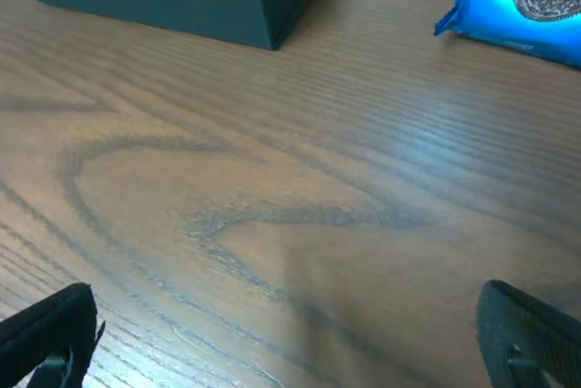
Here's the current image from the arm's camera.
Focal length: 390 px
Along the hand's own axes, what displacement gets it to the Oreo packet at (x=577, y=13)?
right: 141 mm / up: 62 mm / forward: 129 mm
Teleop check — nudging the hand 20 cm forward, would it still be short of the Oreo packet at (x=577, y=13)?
no
